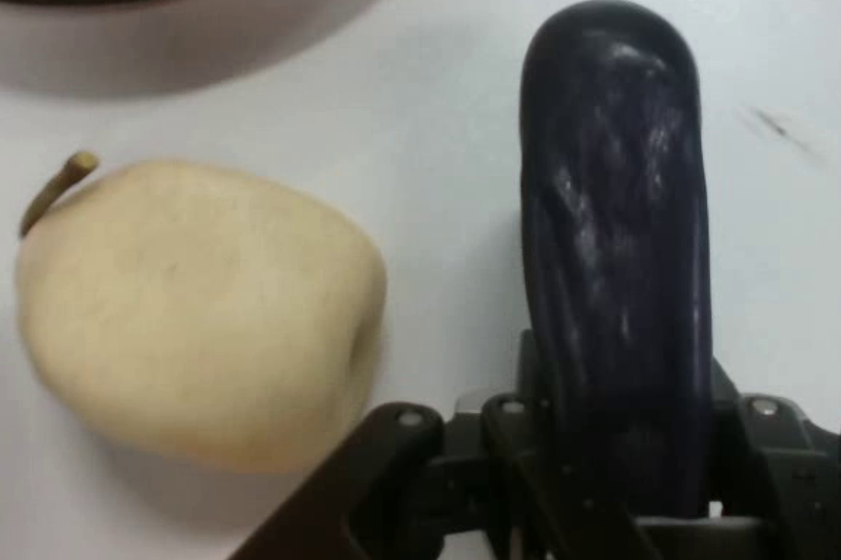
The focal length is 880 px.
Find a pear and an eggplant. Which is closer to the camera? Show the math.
Pear: pixel (198, 309), depth ~ 18.3 cm
Eggplant: pixel (619, 309), depth ~ 14.5 cm
Compare the depths: 14.5 < 18.3
Answer: eggplant
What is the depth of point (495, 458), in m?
0.133
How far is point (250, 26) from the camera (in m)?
0.263
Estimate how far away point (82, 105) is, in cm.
26.2
